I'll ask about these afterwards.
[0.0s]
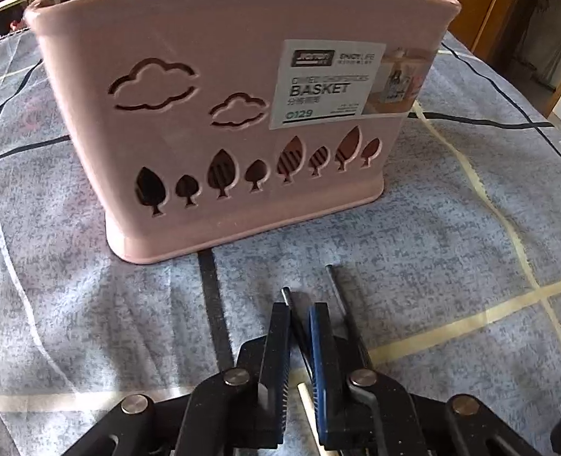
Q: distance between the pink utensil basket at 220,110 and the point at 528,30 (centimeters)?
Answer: 354.9 cm.
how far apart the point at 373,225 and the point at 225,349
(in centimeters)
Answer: 9.1 cm.
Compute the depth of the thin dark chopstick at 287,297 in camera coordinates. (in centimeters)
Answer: 13.0 cm.
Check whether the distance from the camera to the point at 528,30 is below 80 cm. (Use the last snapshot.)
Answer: No.
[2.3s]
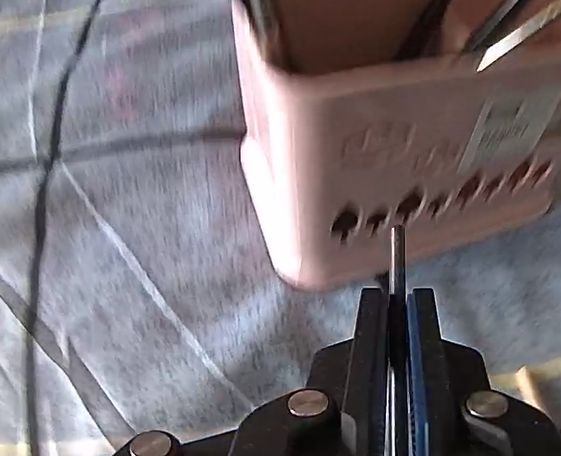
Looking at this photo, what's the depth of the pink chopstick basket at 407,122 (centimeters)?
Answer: 15.5 cm.
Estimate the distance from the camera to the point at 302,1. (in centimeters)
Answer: 15.5 cm.
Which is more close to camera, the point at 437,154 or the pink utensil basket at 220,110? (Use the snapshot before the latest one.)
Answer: The pink utensil basket at 220,110.
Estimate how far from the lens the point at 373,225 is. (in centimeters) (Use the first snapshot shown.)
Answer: 15.8 cm.
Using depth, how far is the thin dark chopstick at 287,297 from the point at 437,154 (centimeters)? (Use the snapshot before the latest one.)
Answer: 14.4 cm.
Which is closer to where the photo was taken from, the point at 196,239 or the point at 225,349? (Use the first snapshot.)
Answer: The point at 225,349.
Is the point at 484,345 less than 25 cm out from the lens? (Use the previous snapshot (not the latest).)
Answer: Yes.
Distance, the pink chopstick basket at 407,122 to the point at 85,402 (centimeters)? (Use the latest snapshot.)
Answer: 16.7 cm.
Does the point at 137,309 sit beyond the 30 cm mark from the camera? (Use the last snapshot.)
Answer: No.
